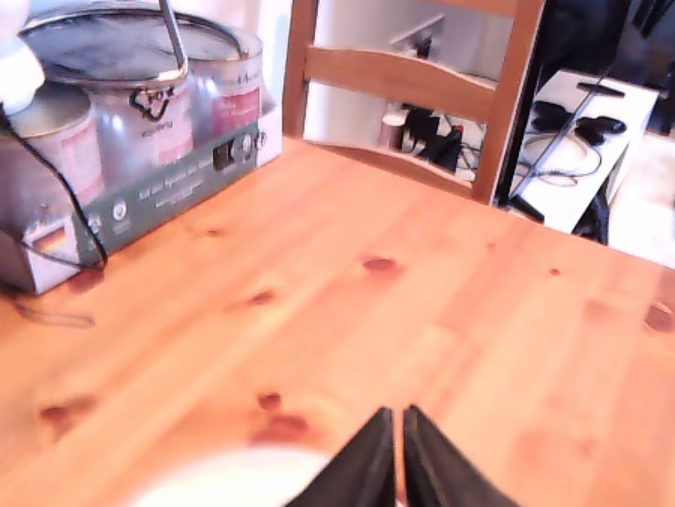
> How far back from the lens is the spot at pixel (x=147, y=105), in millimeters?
544 millimeters
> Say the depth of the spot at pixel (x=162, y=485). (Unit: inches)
15.2 inches
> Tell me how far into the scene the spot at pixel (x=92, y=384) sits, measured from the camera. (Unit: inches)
17.6 inches
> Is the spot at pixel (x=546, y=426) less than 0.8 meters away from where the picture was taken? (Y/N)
Y
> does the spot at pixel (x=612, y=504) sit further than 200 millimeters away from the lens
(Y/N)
Y
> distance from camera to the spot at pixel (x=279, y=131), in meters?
0.711 meters
